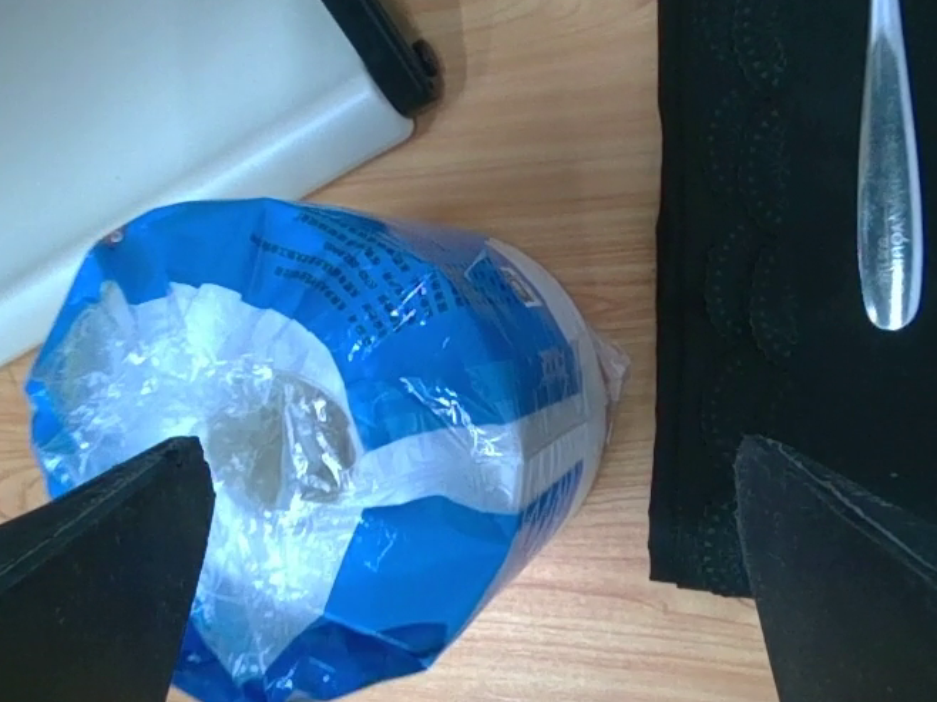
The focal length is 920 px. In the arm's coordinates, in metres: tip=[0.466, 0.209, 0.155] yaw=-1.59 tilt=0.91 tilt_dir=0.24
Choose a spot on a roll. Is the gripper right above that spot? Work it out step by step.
Roll: at (386, 400)
Where the gripper would land: (532, 435)
Gap right in the image: about -0.025 m
Gap up in the image: about 0.008 m
Image right, in the arm's axes = (cos(yaw), sin(yaw)) = (cos(-1.59), sin(-1.59)) = (-0.019, -1.000)
Image up, in the arm's axes = (-sin(yaw), cos(yaw)) = (1.000, -0.019)
Move = gap right * image right + gap up * image up = -0.025 * (-0.019, -1.000) + 0.008 * (1.000, -0.019) = (0.008, 0.025) m
New position = tip + move = (0.466, 0.209) + (0.008, 0.025) = (0.474, 0.234) m
Length of the move = sqrt(0.008^2 + 0.025^2) = 0.026 m
Lined up (within 0.02 m)? 0.026 >= 0.02, so no
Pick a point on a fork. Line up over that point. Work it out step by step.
Fork: at (885, 103)
Where the gripper would land: (532, 435)
Gap right in the image: about 0.074 m
Gap up in the image: about 0.081 m
Image right, in the arm's axes = (cos(yaw), sin(yaw)) = (cos(-1.59), sin(-1.59)) = (-0.019, -1.000)
Image up, in the arm's axes = (-sin(yaw), cos(yaw)) = (1.000, -0.019)
Move = gap right * image right + gap up * image up = 0.074 * (-0.019, -1.000) + 0.081 * (1.000, -0.019) = (0.080, -0.076) m
New position = tip + move = (0.466, 0.209) + (0.080, -0.076) = (0.546, 0.133) m
Length of the move = sqrt(0.080^2 + (-0.076)^2) = 0.110 m
Lined up to begin with (within 0.02 m)? 0.110 >= 0.02, so no
